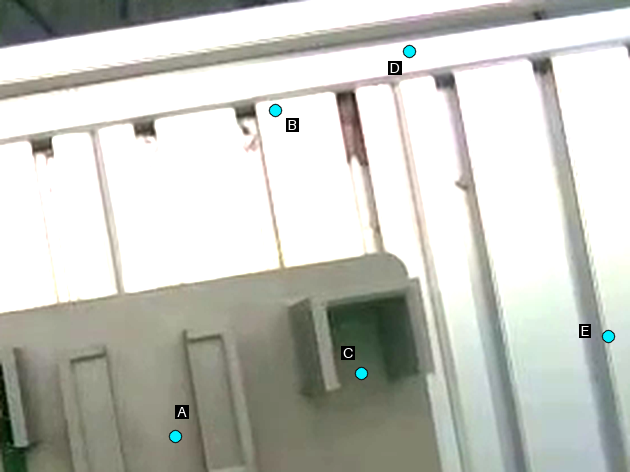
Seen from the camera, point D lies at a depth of 14.7 inches.
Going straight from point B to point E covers 6.2 inches.
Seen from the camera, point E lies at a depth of 14.5 inches.
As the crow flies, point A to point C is 2.9 inches.
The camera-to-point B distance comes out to 14.1 inches.
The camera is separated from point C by 13.4 inches.
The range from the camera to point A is 12.7 inches.
